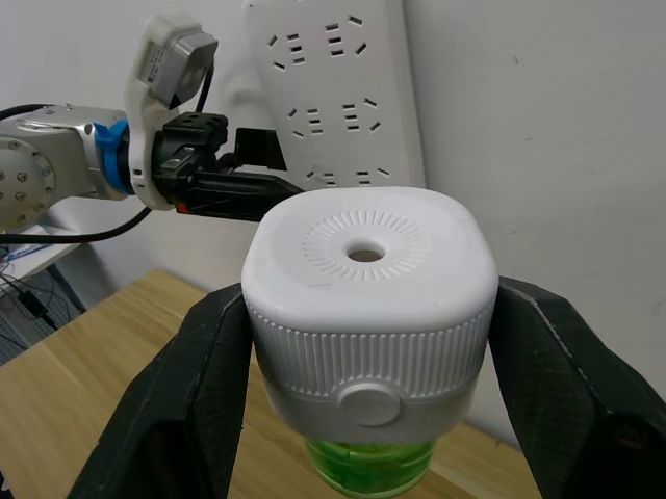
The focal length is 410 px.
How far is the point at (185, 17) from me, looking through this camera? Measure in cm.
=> 21.6 cm
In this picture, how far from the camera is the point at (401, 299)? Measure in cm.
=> 7.6 cm
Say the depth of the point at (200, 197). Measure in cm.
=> 22.7 cm
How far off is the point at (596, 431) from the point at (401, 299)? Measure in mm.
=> 35 mm
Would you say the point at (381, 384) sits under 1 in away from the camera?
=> no
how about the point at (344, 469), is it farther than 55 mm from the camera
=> yes
